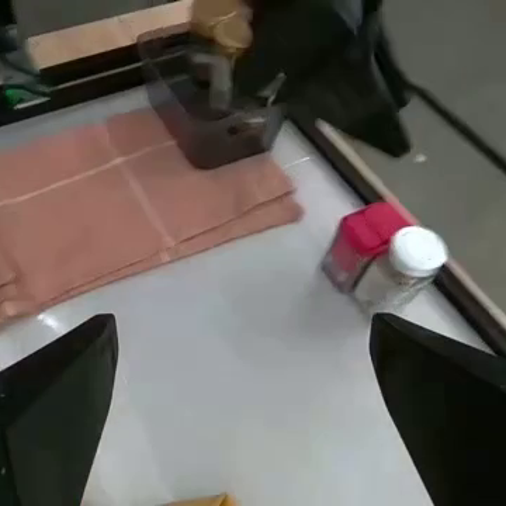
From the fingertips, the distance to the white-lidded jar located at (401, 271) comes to 32.9 centimeters.
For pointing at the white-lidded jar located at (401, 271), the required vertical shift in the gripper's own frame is down.
